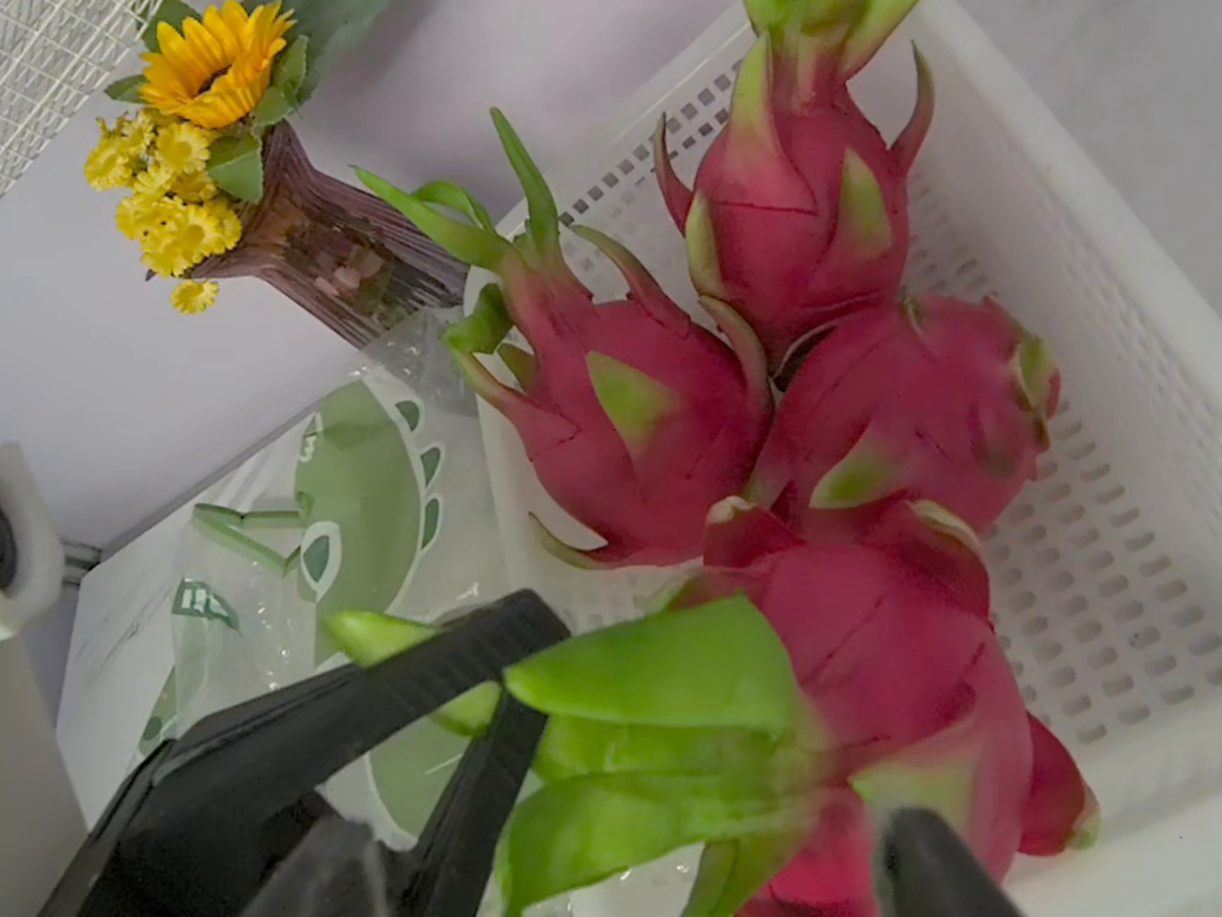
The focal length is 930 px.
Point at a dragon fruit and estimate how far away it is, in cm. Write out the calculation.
Location: (924, 391)
Edges: (773, 421), (1054, 410)
Apparent size = √((1054 − 773)² + (421 − 410)²) = 281 px
Physical size ≈ 9.8 cm
Depth = focal length × physical size ÷ apparent size = 930 × 9.8 ÷ 281 = 32.4 cm
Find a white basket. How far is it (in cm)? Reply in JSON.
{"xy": [1201, 592], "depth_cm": 32.6}
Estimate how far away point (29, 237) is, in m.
0.60
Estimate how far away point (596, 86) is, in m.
0.56
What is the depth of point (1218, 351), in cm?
26.1
